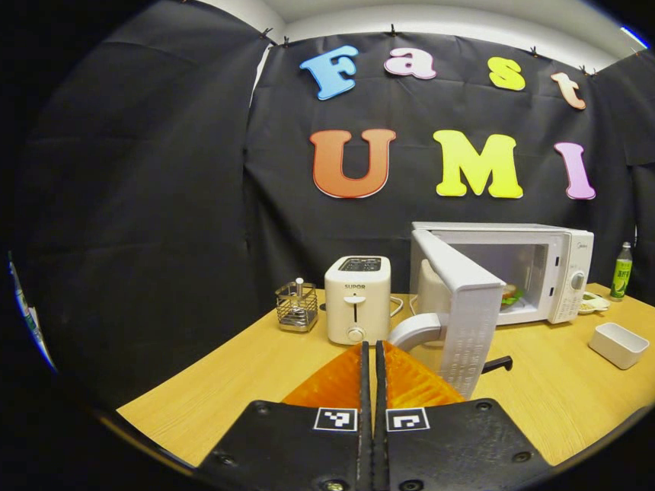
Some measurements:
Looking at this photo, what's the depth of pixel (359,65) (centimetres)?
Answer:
Maybe 75.6 cm.
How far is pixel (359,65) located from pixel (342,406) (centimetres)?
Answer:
Approximately 115.9 cm.
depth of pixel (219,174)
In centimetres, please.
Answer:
That's 74.3 cm.
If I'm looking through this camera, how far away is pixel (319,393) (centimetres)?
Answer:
Depth: 8.9 cm.
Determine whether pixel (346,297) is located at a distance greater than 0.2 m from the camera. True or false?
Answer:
true
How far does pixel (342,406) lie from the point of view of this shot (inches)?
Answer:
The depth is 3.1 in.
